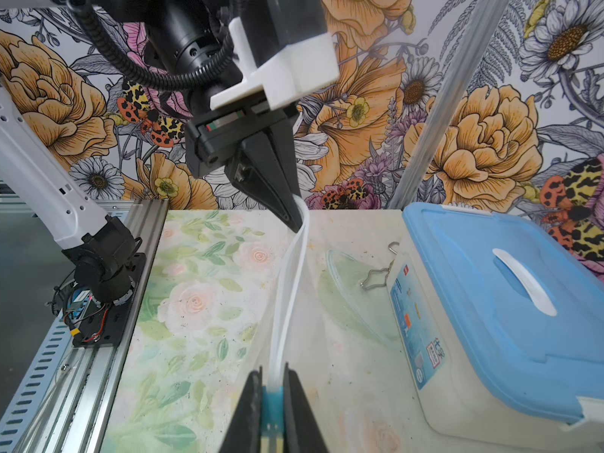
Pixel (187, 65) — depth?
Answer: 19.9 cm.
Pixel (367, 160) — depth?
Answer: 75.0 cm.
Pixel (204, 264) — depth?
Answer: 53.4 cm.
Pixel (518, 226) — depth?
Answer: 49.6 cm.
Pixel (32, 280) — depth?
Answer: 42.6 cm.
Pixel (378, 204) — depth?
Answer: 85.8 cm.
